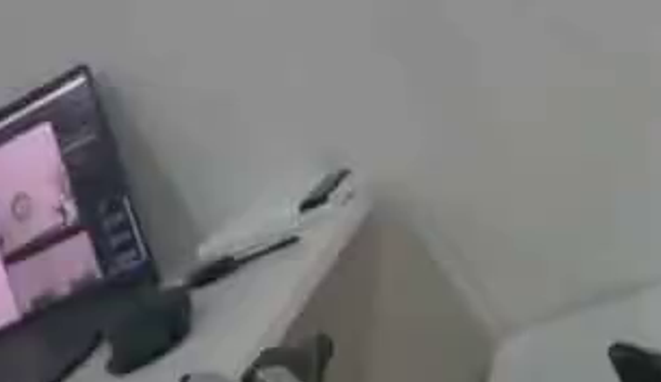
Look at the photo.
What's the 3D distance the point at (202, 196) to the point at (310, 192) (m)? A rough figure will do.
0.15
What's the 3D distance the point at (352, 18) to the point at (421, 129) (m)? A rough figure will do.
0.13
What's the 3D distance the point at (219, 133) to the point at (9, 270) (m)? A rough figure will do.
0.32
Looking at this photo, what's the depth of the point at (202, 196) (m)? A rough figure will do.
0.86
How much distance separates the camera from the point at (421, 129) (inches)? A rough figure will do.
29
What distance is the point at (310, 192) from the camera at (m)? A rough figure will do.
0.78
